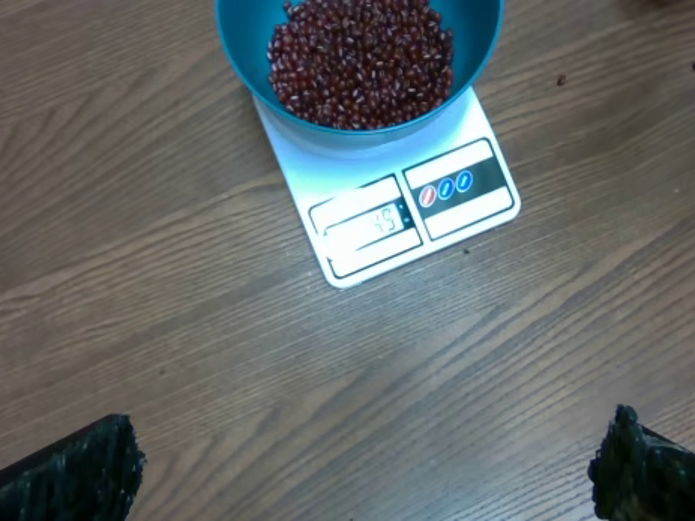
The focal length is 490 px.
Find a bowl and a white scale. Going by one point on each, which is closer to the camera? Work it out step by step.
Bowl: pixel (254, 32), depth ≈ 31.7 cm
White scale: pixel (398, 197), depth ≈ 35.3 cm
Comparison: 31.7 < 35.3
Closer to the camera: bowl
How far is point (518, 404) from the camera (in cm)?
35.4
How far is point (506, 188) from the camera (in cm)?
35.6
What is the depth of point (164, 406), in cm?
35.3
